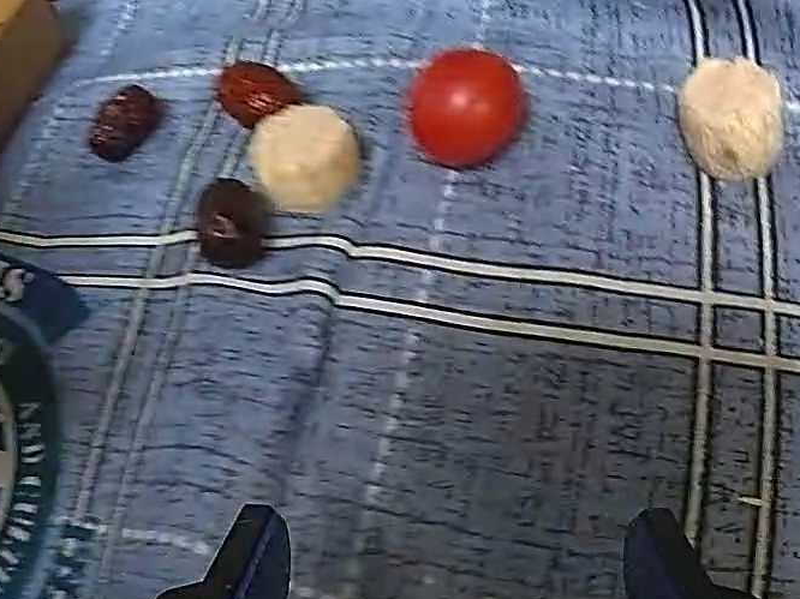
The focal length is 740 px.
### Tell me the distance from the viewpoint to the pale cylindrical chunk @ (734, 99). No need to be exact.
Approx. 17 cm

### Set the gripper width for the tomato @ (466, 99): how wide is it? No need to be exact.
Approx. 3 cm

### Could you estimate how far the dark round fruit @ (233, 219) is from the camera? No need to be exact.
Approx. 18 cm

